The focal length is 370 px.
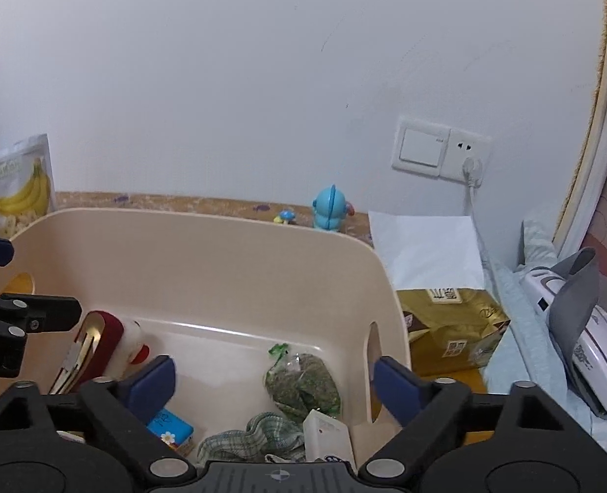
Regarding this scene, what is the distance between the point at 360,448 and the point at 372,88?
1.634ft

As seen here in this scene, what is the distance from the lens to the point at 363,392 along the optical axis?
23.5 centimetres

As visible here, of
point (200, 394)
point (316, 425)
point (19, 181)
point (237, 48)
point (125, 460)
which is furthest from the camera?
point (237, 48)

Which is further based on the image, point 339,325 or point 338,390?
point 339,325

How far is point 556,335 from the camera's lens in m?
0.381

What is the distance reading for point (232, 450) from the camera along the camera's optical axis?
0.205 meters

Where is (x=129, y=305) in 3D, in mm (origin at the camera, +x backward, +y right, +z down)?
(-333, -172, 57)

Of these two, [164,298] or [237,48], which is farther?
[237,48]

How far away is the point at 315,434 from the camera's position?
0.223 metres

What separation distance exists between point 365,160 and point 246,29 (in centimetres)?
28.2

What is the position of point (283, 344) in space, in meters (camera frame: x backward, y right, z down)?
(-0.329, -0.018, 0.090)

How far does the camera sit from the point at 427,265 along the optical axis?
0.345 metres

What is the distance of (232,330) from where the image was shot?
1.097ft

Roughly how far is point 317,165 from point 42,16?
574 millimetres

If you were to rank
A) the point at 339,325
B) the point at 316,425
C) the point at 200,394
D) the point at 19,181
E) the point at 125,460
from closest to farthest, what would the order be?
the point at 125,460 → the point at 316,425 → the point at 200,394 → the point at 339,325 → the point at 19,181

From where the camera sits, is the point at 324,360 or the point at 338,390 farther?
the point at 324,360

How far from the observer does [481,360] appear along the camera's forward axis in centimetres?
32.4

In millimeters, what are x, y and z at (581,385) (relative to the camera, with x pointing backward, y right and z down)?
(-352, 369, 170)

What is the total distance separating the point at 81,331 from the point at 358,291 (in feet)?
0.758

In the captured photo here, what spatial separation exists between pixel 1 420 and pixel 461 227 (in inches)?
15.59

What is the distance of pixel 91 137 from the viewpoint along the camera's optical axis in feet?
1.815

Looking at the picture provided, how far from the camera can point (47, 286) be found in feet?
0.912

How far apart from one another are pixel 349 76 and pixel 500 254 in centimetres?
45.2
